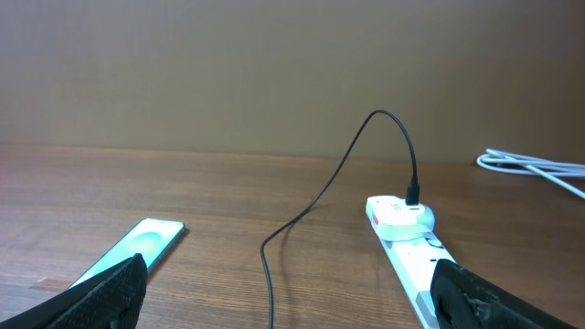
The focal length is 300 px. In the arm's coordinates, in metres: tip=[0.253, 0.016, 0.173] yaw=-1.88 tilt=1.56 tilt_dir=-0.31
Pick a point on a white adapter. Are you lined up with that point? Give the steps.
White adapter: pixel (403, 223)
Spot straight below the gripper: below the picture
Error right in the picture ≈ 0.131 m
Error up in the picture ≈ 0.212 m
Picture right, in the arm's axes = (cos(yaw), sin(yaw)) = (cos(-1.88), sin(-1.88)) = (-0.304, -0.953)
Picture up, in the arm's axes = (-sin(yaw), cos(yaw)) = (0.953, -0.304)
Move = error right × picture right + error up × picture up = 0.131 × (-0.304, -0.953) + 0.212 × (0.953, -0.304) = (0.162, -0.189) m
Target = tip + move = (0.253, 0.016) + (0.162, -0.189) = (0.415, -0.173) m
Length of the move = √(0.162² + (-0.189)²) = 0.249 m
Lined up (within 0.02 m)? 0.249 ≥ 0.02, so no
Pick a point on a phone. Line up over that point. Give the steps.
Phone: pixel (155, 233)
Spot straight below the gripper: below the picture
Error right in the picture ≈ -0.179 m
Error up in the picture ≈ 0.243 m
Picture right, in the arm's axes = (cos(yaw), sin(yaw)) = (cos(-1.88), sin(-1.88)) = (-0.304, -0.953)
Picture up, in the arm's axes = (-sin(yaw), cos(yaw)) = (0.953, -0.304)
Move = error right × picture right + error up × picture up = -0.179 × (-0.304, -0.953) + 0.243 × (0.953, -0.304) = (0.286, 0.097) m
Target = tip + move = (0.253, 0.016) + (0.286, 0.097) = (0.539, 0.113) m
Length of the move = √(0.286² + 0.097²) = 0.302 m
Lined up before the move (within 0.02 m)? 0.302 ≥ 0.02, so no
